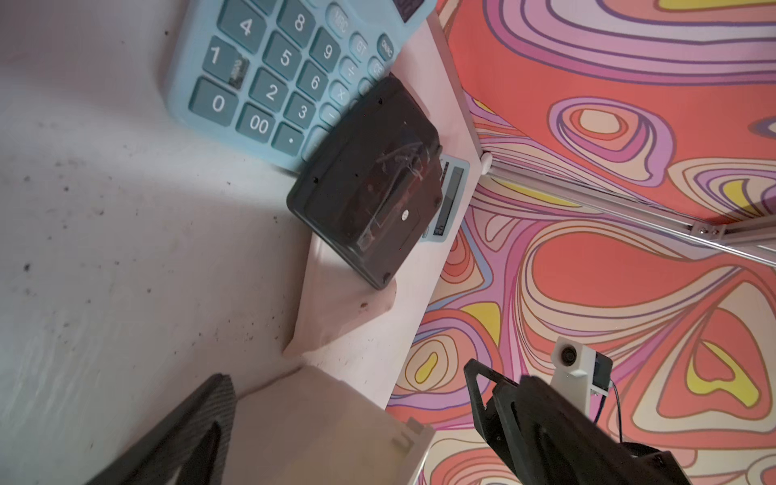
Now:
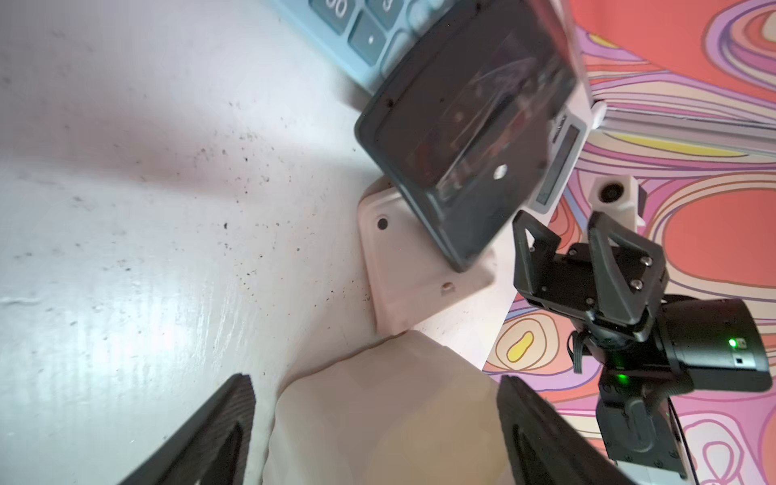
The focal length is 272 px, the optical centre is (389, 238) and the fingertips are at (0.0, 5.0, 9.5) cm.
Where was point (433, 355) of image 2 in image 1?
[329, 390]
